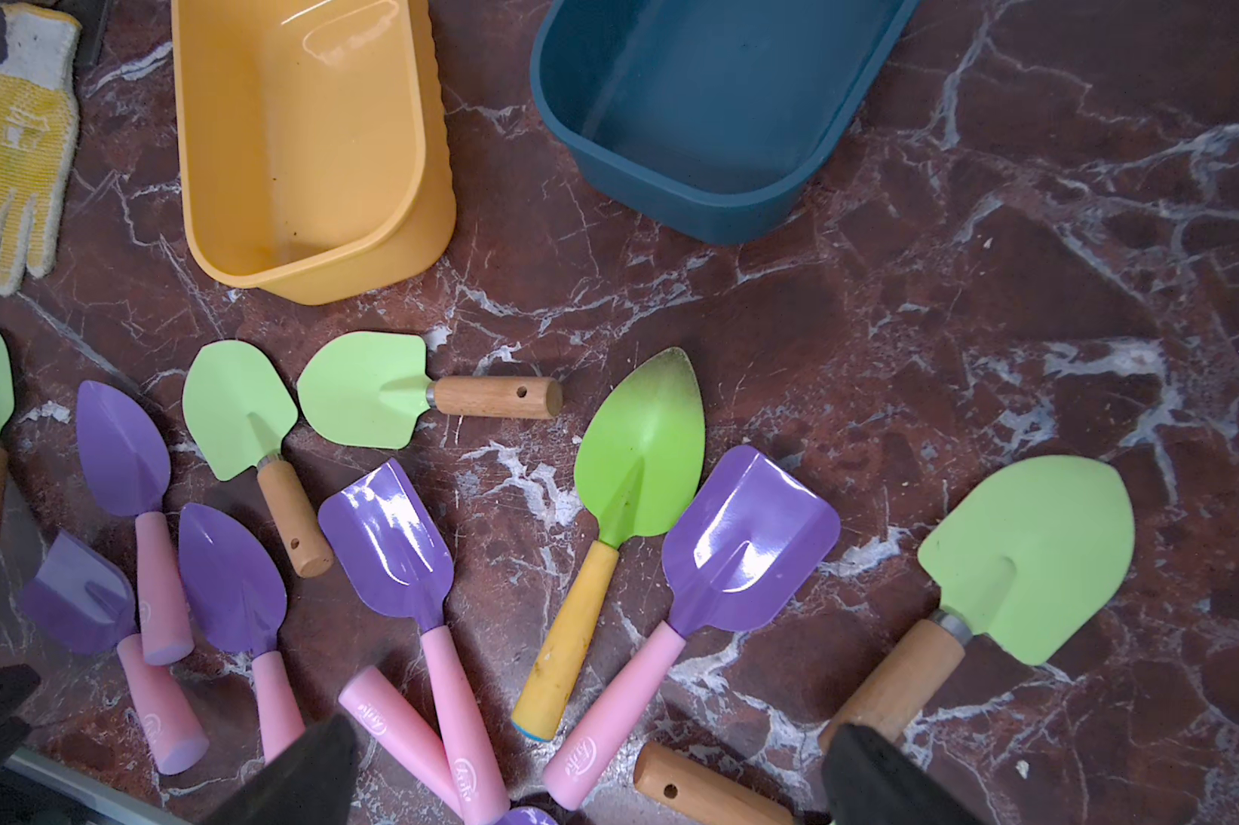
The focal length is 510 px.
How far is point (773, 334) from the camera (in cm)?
29.6
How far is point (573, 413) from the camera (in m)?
0.317
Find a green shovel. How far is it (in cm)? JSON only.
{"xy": [640, 453], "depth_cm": 30.2}
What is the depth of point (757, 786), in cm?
27.5
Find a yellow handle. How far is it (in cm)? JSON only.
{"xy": [565, 645], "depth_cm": 27.5}
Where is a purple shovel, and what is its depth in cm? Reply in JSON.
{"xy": [751, 538], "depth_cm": 27.4}
